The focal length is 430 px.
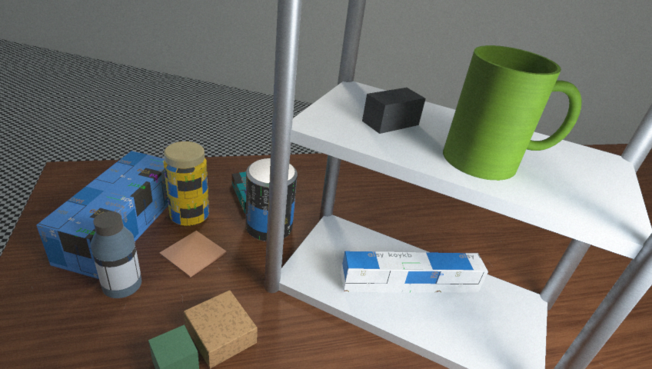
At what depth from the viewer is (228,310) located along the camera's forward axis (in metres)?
0.514

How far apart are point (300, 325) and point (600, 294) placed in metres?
0.459

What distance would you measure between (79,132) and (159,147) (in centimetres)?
45.9

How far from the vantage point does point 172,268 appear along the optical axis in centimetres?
59.6

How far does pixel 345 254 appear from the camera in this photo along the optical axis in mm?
575

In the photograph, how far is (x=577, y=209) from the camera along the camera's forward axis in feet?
1.261

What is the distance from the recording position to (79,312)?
52.3 centimetres

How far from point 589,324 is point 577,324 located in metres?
0.227

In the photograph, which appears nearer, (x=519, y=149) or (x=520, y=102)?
(x=520, y=102)

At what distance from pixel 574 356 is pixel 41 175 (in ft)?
2.661

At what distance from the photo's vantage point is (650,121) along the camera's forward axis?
1.472 feet

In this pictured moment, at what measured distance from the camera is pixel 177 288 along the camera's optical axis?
0.569 m

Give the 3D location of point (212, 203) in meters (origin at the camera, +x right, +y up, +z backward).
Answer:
(-0.190, -0.032, -0.723)

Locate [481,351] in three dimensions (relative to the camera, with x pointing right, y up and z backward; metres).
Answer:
(0.190, -0.204, -0.525)

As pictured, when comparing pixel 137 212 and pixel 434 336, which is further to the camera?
pixel 137 212

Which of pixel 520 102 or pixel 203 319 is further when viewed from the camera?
pixel 203 319

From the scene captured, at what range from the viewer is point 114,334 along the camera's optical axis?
1.656ft
